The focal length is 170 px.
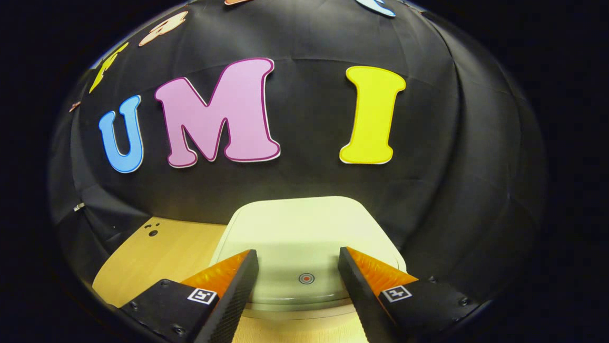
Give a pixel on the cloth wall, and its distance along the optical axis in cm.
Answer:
(302, 183), 48.1 cm

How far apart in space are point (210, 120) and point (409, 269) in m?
1.032

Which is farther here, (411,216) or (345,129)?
(411,216)

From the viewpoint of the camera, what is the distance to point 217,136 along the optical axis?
15.21 inches

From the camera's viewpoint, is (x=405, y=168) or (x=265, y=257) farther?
(x=405, y=168)

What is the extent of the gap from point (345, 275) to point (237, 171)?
0.415m

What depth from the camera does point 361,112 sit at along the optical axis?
1.243 ft

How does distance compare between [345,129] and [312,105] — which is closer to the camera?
[312,105]

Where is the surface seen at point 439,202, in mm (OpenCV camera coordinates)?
(526, 123, 488)

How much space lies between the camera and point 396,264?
13.3cm

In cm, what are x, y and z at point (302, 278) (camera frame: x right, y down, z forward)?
(0.0, 11.6, 13.2)

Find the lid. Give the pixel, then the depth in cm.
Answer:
[302, 236], 19.9 cm

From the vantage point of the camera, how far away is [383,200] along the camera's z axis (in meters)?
0.543

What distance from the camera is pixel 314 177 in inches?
18.53

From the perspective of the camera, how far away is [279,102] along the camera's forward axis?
36.4cm

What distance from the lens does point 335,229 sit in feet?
0.687

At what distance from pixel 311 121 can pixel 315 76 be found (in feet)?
0.420

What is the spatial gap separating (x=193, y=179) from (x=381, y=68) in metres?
0.649

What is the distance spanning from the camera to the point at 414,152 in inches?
17.55
